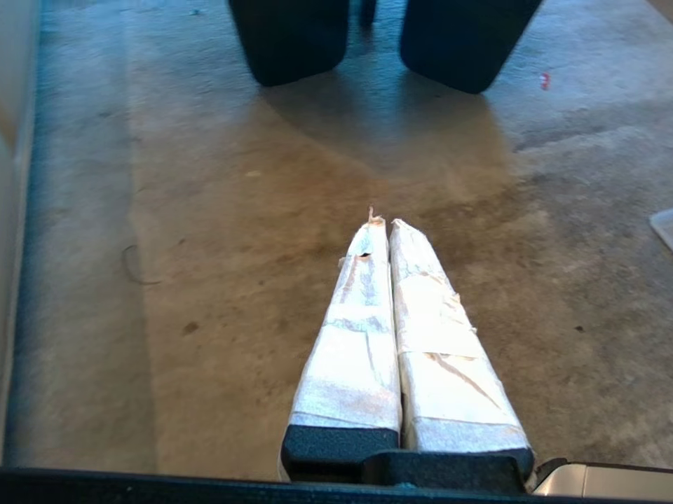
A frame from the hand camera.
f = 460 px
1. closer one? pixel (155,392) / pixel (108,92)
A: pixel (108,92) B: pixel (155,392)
B
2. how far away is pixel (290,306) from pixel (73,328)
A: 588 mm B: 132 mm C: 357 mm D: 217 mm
C
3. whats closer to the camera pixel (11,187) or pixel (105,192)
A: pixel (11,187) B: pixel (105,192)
A
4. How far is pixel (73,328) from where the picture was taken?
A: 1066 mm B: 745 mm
B
